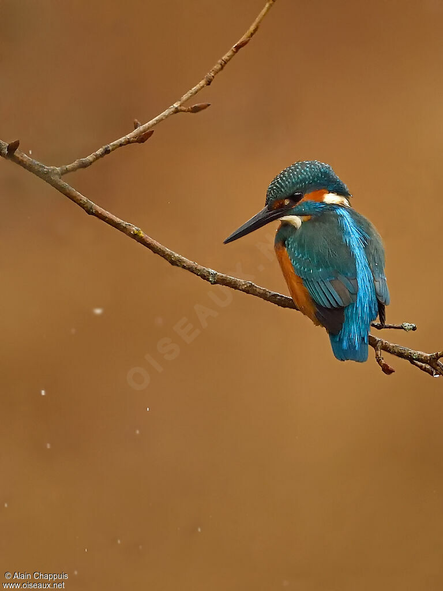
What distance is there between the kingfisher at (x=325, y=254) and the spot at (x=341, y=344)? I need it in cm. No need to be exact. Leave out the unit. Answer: 6
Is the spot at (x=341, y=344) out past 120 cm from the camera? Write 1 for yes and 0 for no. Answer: 0
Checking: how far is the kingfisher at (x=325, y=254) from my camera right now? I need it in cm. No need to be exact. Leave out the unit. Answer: 55
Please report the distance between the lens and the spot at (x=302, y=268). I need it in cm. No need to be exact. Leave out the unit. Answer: 55
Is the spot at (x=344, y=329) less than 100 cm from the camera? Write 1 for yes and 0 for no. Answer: 1
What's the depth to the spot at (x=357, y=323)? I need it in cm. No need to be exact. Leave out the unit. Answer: 53
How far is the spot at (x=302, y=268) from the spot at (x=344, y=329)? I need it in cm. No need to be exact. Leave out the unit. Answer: 5
